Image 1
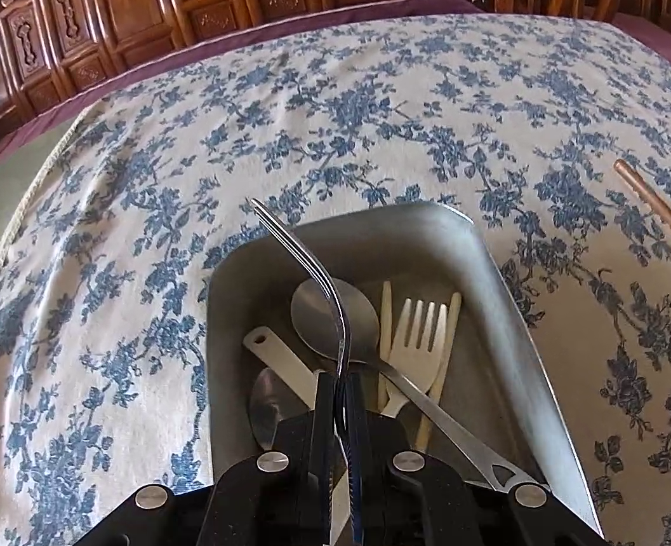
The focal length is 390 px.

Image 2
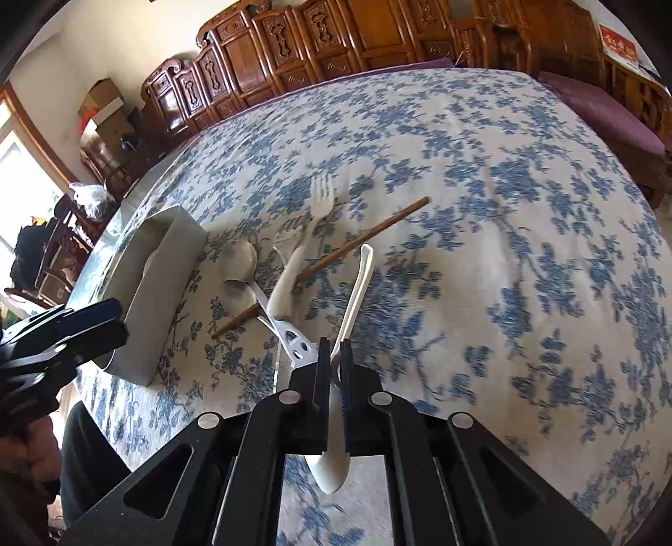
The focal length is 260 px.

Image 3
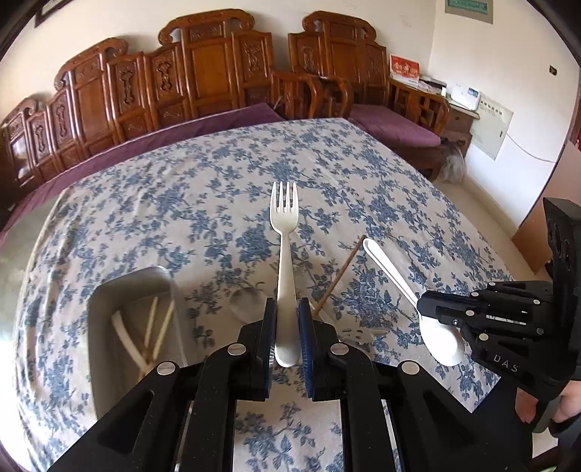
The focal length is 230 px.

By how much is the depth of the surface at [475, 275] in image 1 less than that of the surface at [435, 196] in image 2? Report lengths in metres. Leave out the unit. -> 0.027
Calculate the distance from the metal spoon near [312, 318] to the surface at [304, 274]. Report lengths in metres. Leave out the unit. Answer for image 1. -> 0.024
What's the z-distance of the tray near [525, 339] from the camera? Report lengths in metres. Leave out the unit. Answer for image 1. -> 0.131
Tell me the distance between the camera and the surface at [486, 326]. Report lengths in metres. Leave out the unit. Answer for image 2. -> 0.137
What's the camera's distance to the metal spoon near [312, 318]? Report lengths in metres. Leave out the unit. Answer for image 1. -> 0.192
